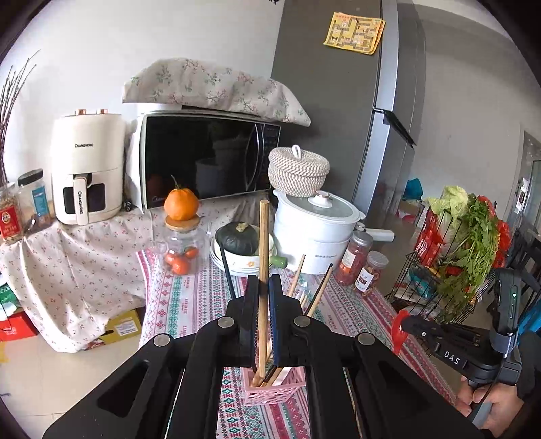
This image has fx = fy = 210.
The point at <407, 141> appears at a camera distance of 33.2 inches.
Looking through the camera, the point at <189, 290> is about 17.0 inches away.
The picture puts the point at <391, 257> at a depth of 56.6 inches.
